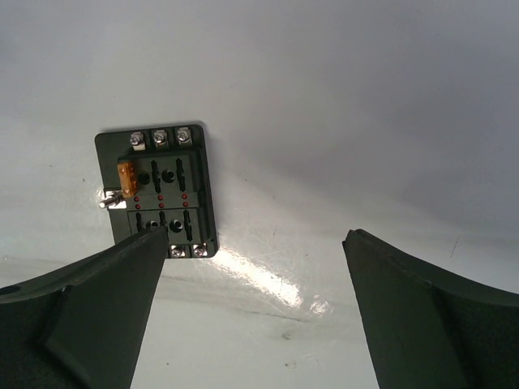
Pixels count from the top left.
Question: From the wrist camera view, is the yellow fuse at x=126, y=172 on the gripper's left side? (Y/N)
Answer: Y

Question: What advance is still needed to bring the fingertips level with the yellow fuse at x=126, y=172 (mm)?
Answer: 43

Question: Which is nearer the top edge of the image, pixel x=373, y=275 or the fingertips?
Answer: the fingertips

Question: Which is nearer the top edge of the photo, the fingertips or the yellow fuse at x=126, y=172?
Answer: the yellow fuse at x=126, y=172

